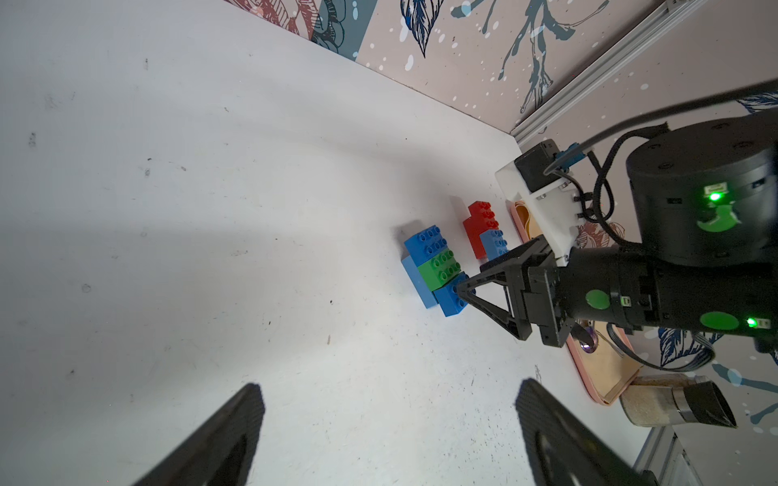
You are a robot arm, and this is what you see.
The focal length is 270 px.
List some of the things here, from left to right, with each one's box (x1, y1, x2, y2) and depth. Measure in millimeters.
1. blue toy block: [402, 256, 437, 309], 328 mm
2. blue toy block: [404, 225, 447, 266], 324 mm
3. green toy block: [418, 250, 461, 291], 314 mm
4. red toy block: [463, 201, 499, 260], 431 mm
5. pink tray: [567, 322, 642, 406], 511 mm

